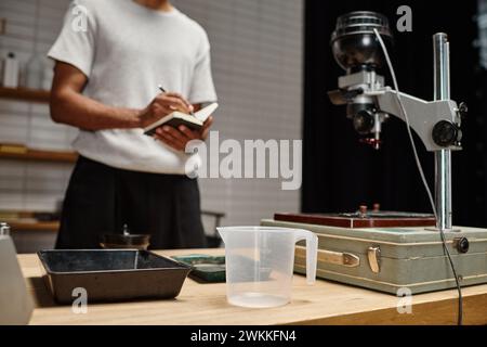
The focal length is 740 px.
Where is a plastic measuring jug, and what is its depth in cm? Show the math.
Location: (264, 264)
Endpoints: (226, 280), (317, 240)
Span in pixels = sqrt((317 - 226)**2 + (280 - 240)**2) = 99 px
True span ~ 17.6 cm
Depth = focal length * true span / span in pixels = 740 * 17.6 / 99 = 131.6 cm
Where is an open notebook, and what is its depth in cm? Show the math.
Location: (183, 119)
Endpoints: (144, 129), (218, 106)
Span in pixels = sqrt((218 - 144)**2 + (129 - 106)**2) = 77 px
True span ~ 19.7 cm
Depth = focal length * true span / span in pixels = 740 * 19.7 / 77 = 189.3 cm
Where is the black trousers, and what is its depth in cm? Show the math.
Location: (130, 207)
Endpoints: (64, 203), (200, 213)
Span in pixels = sqrt((200 - 64)**2 + (213 - 203)**2) = 136 px
True span ~ 40.3 cm
Depth = focal length * true span / span in pixels = 740 * 40.3 / 136 = 219.3 cm
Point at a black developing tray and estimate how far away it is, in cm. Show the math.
Location: (112, 274)
Endpoints: (43, 272), (185, 278)
Span in pixels = sqrt((185 - 43)**2 + (278 - 272)**2) = 142 px
True span ~ 24.7 cm
Depth = focal length * true span / span in pixels = 740 * 24.7 / 142 = 128.7 cm
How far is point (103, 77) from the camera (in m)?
2.19
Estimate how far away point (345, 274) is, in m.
1.47
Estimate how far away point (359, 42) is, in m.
1.65
